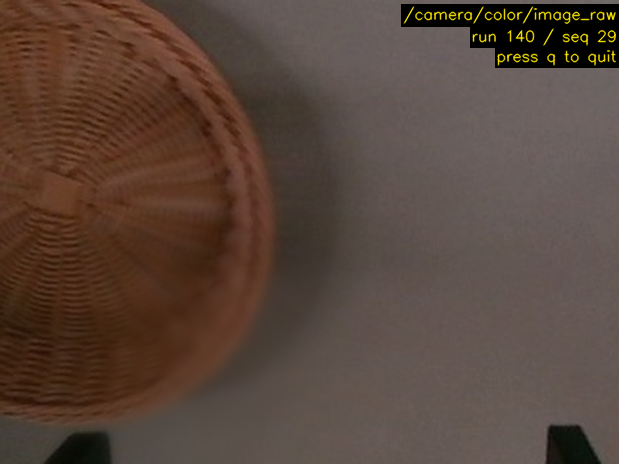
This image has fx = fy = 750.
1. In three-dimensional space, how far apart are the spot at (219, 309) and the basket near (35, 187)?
The vector from the spot at (219, 309) to the basket near (35, 187) has a length of 148 mm.
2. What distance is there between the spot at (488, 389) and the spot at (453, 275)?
The distance of the spot at (488, 389) from the spot at (453, 275) is about 92 mm.
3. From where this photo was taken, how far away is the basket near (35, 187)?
The basket near (35, 187) sits 525 mm from the camera.
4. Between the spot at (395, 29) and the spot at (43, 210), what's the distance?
Taking depth into account, the spot at (395, 29) and the spot at (43, 210) are 263 mm apart.
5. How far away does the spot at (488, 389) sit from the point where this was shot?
The depth of the spot at (488, 389) is 531 mm.
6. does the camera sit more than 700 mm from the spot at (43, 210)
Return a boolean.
False
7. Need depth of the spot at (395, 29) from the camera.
The image puts the spot at (395, 29) at a depth of 462 mm.
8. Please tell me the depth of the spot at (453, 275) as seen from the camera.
The distance from the camera to the spot at (453, 275) is 508 mm.
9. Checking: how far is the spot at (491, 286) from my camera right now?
The range from the camera to the spot at (491, 286) is 506 mm.
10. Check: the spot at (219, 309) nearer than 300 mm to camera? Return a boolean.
False
